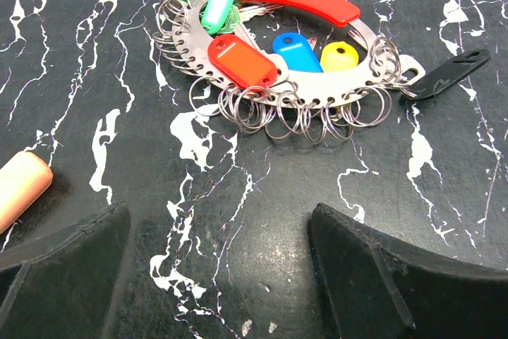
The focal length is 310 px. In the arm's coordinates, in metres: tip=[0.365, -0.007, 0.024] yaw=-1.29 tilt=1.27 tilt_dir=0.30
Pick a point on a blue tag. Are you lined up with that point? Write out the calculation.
Blue tag: pixel (289, 44)
Spot straight below the gripper: (221, 214)
Gap right in the picture ≈ 0.041 m
Gap up in the picture ≈ 0.104 m
Picture right, in the arm's axes = (cos(yaw), sin(yaw)) = (cos(-1.29), sin(-1.29)) = (0.277, -0.961)
Picture up, in the arm's axes = (-sin(yaw), cos(yaw)) = (0.961, 0.277)
Move = gap right · picture right + gap up · picture up = 0.041 · (0.277, -0.961) + 0.104 · (0.961, 0.277) = (0.111, -0.011) m
Target = tip + move = (0.365, -0.007) + (0.111, -0.011) = (0.476, -0.018) m
Distance to move = √(0.111² + (-0.011)²) = 0.112 m
Lined up (within 0.02 m)? 0.112 ≥ 0.02, so no
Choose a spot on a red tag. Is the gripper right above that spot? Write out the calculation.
Red tag: pixel (250, 70)
Spot straight below the gripper: (221, 214)
Gap right in the picture ≈ 0.016 m
Gap up in the picture ≈ 0.079 m
Picture right, in the arm's axes = (cos(yaw), sin(yaw)) = (cos(-1.29), sin(-1.29)) = (0.277, -0.961)
Picture up, in the arm's axes = (-sin(yaw), cos(yaw)) = (0.961, 0.277)
Move = gap right · picture right + gap up · picture up = 0.016 · (0.277, -0.961) + 0.079 · (0.961, 0.277) = (0.080, 0.007) m
Target = tip + move = (0.365, -0.007) + (0.080, 0.007) = (0.445, 0.000) m
Distance to move = √(0.080² + 0.007²) = 0.080 m
Lined up (within 0.02 m)? 0.080 ≥ 0.02, so no
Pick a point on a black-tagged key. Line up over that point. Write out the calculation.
Black-tagged key: pixel (451, 72)
Spot straight below the gripper: (221, 214)
Gap right in the picture ≈ 0.129 m
Gap up in the picture ≈ 0.076 m
Picture right, in the arm's axes = (cos(yaw), sin(yaw)) = (cos(-1.29), sin(-1.29)) = (0.277, -0.961)
Picture up, in the arm's axes = (-sin(yaw), cos(yaw)) = (0.961, 0.277)
Move = gap right · picture right + gap up · picture up = 0.129 · (0.277, -0.961) + 0.076 · (0.961, 0.277) = (0.109, -0.103) m
Target = tip + move = (0.365, -0.007) + (0.109, -0.103) = (0.474, -0.110) m
Distance to move = √(0.109² + (-0.103)²) = 0.150 m
Lined up already (within 0.02 m)? 0.150 ≥ 0.02, so no
